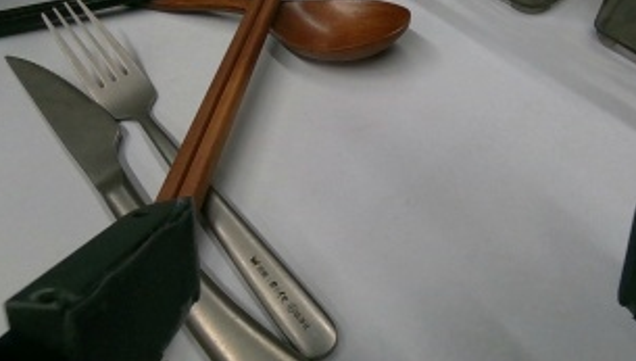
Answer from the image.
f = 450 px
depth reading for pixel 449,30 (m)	0.200
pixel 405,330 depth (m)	0.126
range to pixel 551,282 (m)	0.126
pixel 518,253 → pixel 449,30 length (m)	0.112
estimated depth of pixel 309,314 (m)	0.133
